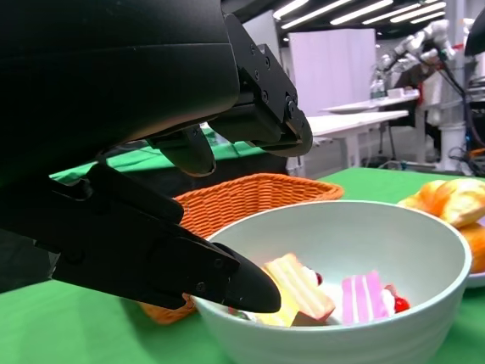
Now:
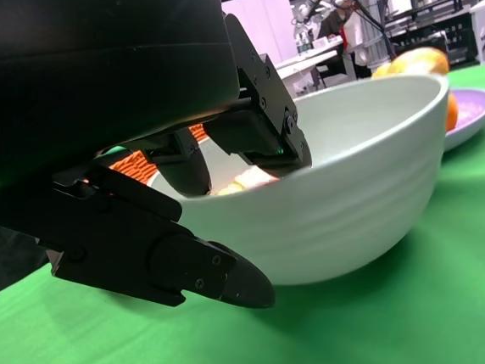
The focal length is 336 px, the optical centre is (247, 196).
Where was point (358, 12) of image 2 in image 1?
[441, 72]
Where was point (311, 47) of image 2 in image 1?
[385, 94]
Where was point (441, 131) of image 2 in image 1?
[450, 312]
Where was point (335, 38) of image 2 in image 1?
[412, 91]
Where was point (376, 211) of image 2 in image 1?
out of view
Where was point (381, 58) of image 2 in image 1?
[455, 121]
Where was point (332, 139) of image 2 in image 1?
[365, 247]
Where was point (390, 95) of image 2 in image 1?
[426, 233]
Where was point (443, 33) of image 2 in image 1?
out of view
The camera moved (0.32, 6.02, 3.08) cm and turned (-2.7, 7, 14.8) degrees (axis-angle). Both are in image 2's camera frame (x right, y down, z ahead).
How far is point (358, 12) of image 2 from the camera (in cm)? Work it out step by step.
Match in image 1: (441, 72)
Lens distortion: small
Without the rotation = (441, 72) rotated by (2.7, -7, -14.8) degrees = (356, 22)
Disparity in y = 22 − 12 = 10 px
Pixels from centre = 22 − 196 = -174 px
Depth = (focal length × move down − pixels from centre × move ahead) ÷ disparity = (336 × 6.02 − (-174) × 3.08) ÷ 10 = (2022.72 − (-535.92)) ÷ 10 = 2558.64 ÷ 10 = 255.9 cm
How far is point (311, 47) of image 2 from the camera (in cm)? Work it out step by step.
Match in image 1: (385, 94)
Lens distortion: small
Without the rotation = (385, 94) rotated by (2.7, -7, -14.8) degrees = (310, 54)
Disparity in y = 54 − 47 = 7 px, too small to triangulate
Estimated depth ≈ 288.6 cm
